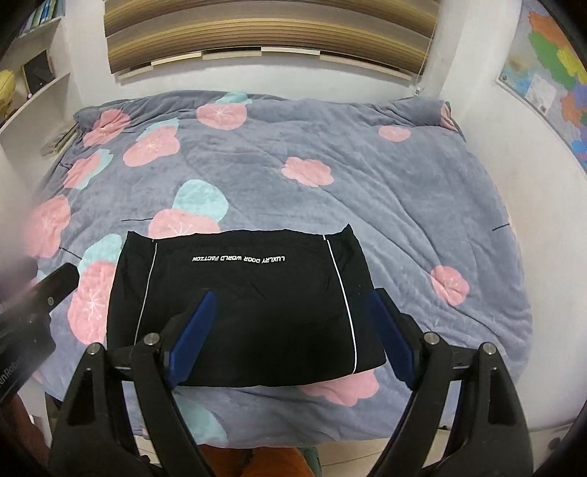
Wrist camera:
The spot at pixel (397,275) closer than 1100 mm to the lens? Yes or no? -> Yes.
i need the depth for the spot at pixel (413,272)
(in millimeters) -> Roughly 465 mm from the viewpoint.
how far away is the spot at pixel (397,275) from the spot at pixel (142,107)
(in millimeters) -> Estimated: 1147 mm.
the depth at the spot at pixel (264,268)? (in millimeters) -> Estimated at 429 mm.
